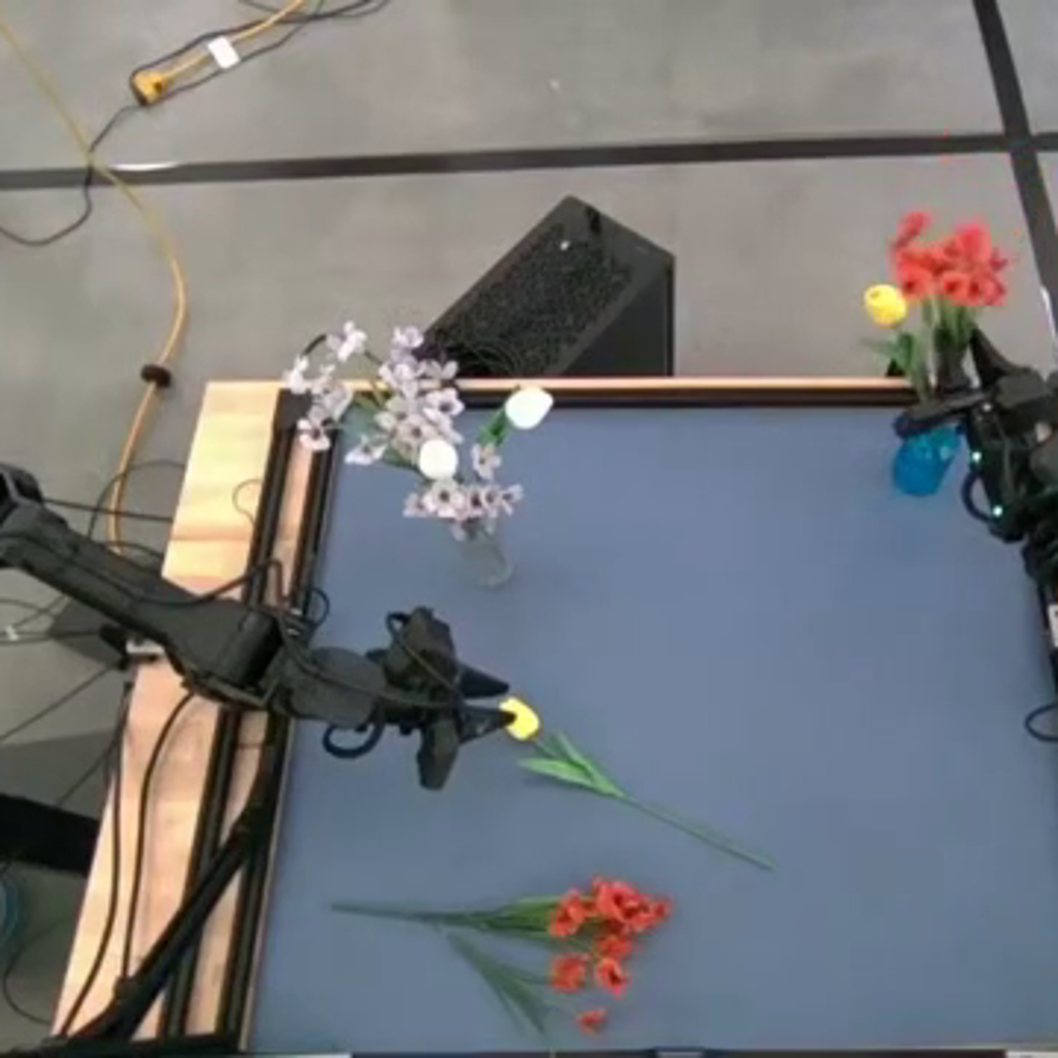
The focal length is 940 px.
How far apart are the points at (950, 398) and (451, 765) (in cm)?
58.6
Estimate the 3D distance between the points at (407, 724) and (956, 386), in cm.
61.2
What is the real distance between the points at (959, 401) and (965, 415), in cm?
1.6
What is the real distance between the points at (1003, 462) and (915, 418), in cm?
9.7
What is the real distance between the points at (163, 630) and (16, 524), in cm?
13.3
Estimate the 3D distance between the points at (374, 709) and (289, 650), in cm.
9.3
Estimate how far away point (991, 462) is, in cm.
91.5
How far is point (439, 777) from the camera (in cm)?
80.7
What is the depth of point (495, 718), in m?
0.880
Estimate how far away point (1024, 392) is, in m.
0.862
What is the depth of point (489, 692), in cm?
92.2
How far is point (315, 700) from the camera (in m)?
0.732
